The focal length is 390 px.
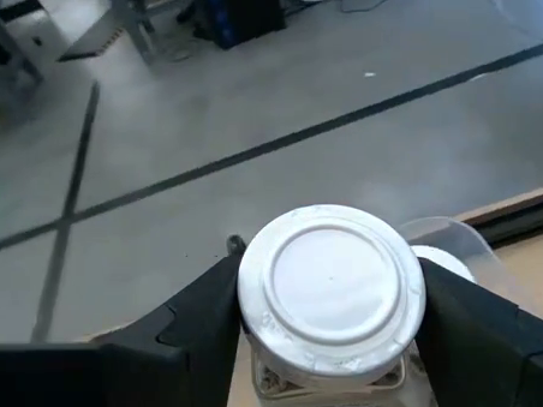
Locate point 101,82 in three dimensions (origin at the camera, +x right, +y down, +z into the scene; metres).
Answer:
(-1.214, -0.867, 2.799)

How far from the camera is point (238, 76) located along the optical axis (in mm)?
2319

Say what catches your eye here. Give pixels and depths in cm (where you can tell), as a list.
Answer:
- white lid (330,282): 9.0 cm
- clear container (465,238)

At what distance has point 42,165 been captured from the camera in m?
2.288

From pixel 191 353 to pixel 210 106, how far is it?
7.303 feet

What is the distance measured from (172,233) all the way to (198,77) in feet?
4.043

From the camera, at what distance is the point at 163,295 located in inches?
55.88

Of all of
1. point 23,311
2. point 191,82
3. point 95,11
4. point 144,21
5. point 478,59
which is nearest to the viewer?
point 23,311

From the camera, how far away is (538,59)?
1719 millimetres

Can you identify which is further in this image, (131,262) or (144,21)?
(144,21)

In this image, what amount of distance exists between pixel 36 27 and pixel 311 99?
3.651m

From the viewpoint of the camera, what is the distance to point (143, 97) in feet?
8.129

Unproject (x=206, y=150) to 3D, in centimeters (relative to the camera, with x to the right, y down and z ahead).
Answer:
(-32.2, -26.0, 193.1)

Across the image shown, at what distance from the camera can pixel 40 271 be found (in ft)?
5.571

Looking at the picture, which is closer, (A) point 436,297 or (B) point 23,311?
(A) point 436,297

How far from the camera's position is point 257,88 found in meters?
2.184

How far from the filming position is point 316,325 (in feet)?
0.277

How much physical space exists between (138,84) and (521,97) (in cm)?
220.6
